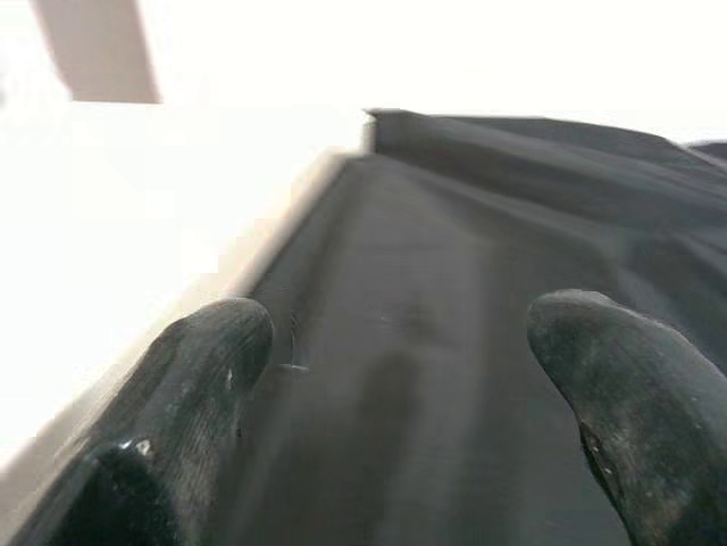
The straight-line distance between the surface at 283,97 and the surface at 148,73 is 150 mm.
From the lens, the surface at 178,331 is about 77 mm away.
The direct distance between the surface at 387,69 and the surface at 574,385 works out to 421 mm.
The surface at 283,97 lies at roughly 471 mm from the camera.
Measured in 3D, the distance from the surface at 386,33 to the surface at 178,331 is 429 mm.
